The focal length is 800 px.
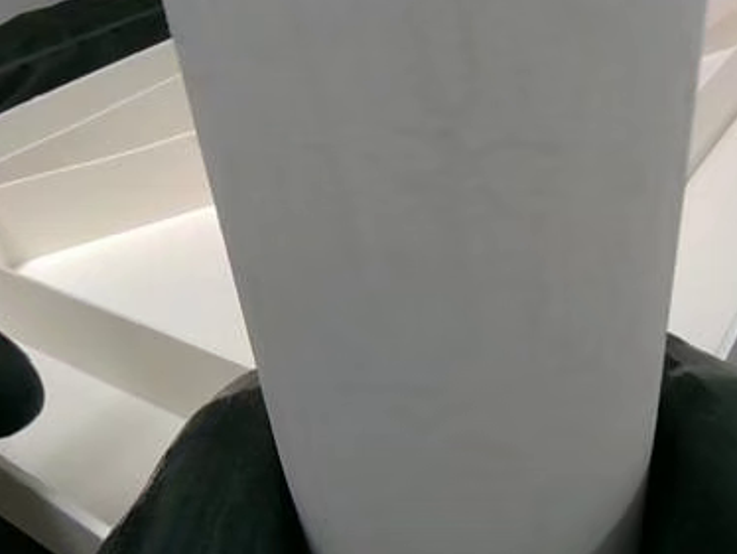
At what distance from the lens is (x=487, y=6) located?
51 mm

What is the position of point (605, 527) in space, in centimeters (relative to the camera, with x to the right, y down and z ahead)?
(2.0, 2.1, 6.5)

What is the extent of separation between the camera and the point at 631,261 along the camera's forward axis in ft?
0.18

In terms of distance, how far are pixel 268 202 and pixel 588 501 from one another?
0.03m

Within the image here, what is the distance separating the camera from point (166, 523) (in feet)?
0.21

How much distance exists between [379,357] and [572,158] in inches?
0.76

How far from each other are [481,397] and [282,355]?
1.6 cm

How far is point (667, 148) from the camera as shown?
0.06 m

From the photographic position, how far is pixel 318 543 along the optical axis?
68 millimetres

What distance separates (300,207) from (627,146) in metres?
0.02

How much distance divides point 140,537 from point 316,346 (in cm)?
2.1

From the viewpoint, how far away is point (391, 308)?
0.186 feet

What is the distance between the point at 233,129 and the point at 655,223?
30 millimetres

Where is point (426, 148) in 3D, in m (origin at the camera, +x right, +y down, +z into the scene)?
(0.004, -0.009, 0.054)

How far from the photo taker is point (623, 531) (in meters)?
0.07

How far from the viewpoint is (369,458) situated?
0.06 m

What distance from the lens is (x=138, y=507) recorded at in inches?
2.67

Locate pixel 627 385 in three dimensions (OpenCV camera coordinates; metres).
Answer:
(0.019, 0.008, 0.059)
